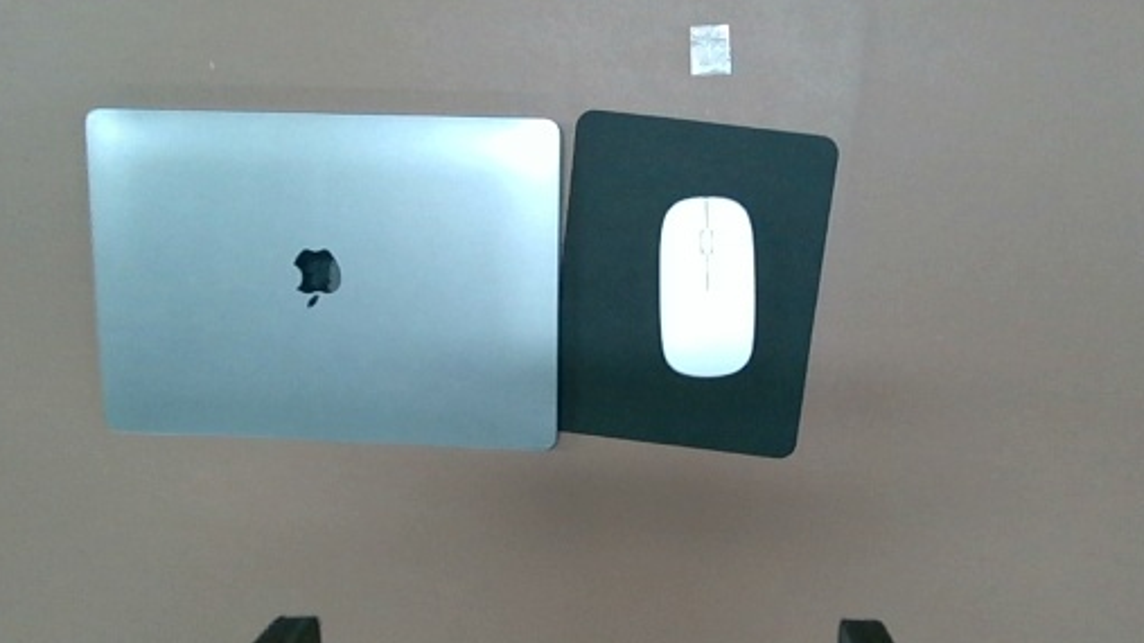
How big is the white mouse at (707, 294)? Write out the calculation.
Physical span ≈ 11.4 cm
Edge pixels: (707, 197), (707, 377)
Span in pixels = 377 − 197 = 180 px
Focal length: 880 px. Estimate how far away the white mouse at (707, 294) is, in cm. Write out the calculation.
Depth = focal length × physical span ÷ span in pixels = 880 × 11.4 ÷ 180 = 55.7 cm
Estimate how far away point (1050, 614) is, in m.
0.57
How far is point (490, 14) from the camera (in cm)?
53.3
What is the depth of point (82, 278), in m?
0.57
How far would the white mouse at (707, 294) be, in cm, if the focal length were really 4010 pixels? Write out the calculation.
Depth = focal length × physical span ÷ span in pixels = 4010 × 11.4 ÷ 180 = 254.0 cm
